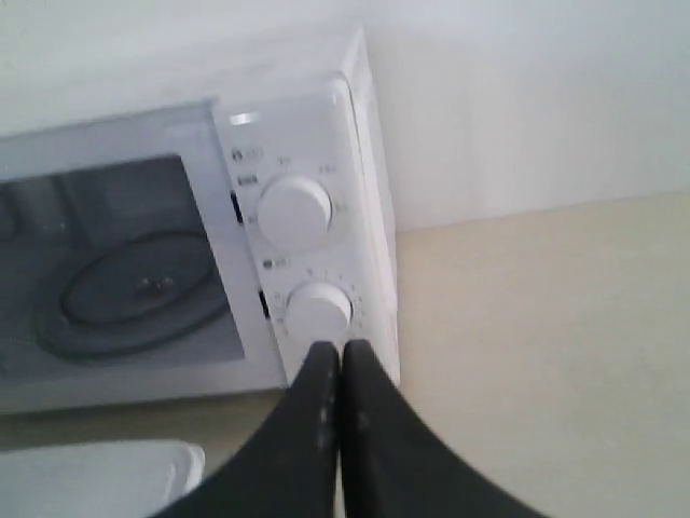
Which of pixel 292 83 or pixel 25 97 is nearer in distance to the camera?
pixel 292 83

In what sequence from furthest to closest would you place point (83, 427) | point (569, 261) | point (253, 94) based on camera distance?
point (569, 261) → point (83, 427) → point (253, 94)

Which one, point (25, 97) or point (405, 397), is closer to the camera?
point (405, 397)

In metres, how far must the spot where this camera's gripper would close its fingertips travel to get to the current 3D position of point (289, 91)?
0.230

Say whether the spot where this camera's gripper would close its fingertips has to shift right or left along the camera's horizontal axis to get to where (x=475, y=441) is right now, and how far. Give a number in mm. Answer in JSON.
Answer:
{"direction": "right", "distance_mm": 97}

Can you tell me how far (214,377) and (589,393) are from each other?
11.94 inches

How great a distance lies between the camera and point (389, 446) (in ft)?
0.249

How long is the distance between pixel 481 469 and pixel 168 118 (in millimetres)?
312

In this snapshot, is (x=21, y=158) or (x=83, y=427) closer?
(x=21, y=158)

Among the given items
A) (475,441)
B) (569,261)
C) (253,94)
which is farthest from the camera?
(569,261)

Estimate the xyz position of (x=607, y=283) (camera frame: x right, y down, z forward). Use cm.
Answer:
(25.7, 4.6, 52.1)

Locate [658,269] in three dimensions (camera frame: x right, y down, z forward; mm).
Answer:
(309, 32, 526)

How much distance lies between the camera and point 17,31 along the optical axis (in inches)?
24.86

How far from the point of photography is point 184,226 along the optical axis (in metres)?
0.595

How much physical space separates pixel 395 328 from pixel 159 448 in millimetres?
208

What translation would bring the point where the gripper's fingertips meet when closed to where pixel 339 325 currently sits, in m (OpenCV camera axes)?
(-0.002, 0.029, 0.241)

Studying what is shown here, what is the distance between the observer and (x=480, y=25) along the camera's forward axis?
0.577 meters

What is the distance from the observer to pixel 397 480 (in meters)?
0.067

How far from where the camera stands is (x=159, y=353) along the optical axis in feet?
1.598

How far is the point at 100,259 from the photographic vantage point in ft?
2.132

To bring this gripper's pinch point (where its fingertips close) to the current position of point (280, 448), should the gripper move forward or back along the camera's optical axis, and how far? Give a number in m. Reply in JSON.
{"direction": "back", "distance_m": 0.045}

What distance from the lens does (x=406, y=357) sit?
48.5 cm

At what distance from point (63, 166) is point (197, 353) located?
7.76 inches

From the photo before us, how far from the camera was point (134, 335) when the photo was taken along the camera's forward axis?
0.513 m

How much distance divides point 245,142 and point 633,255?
0.434 m

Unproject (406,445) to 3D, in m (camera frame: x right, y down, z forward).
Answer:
(0.009, 0.030, 0.076)

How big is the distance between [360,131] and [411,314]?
0.821 ft
